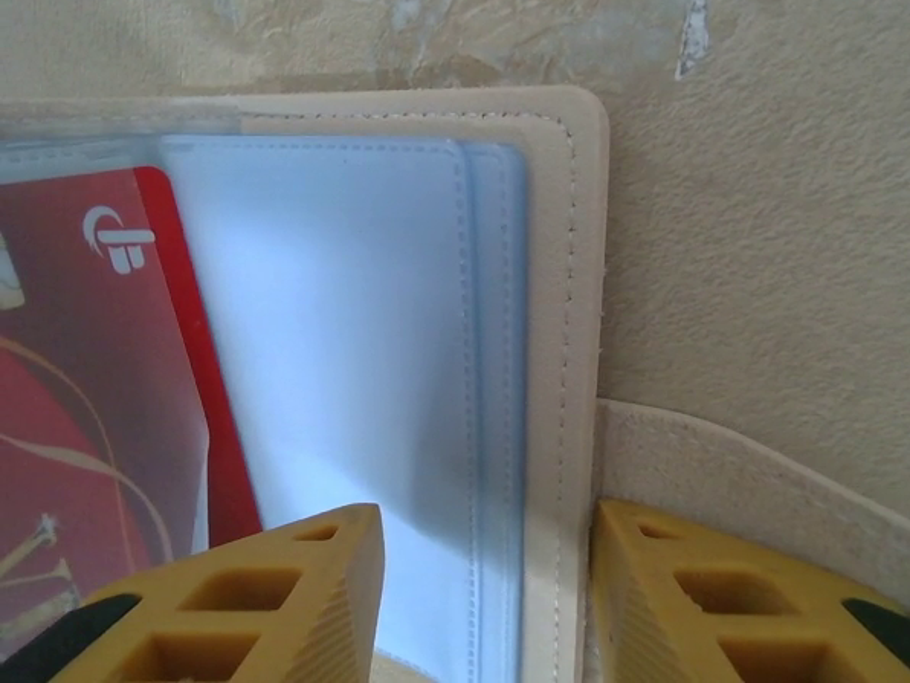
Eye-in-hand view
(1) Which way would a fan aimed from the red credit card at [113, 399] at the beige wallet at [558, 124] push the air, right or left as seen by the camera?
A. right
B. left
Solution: A. right
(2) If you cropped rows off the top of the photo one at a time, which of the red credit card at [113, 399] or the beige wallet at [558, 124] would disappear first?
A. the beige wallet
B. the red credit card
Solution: A. the beige wallet
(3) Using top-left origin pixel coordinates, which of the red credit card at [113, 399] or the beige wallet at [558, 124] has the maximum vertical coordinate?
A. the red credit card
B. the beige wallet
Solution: A. the red credit card
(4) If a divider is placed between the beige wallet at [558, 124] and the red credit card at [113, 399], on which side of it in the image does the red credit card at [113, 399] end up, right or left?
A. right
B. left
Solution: B. left
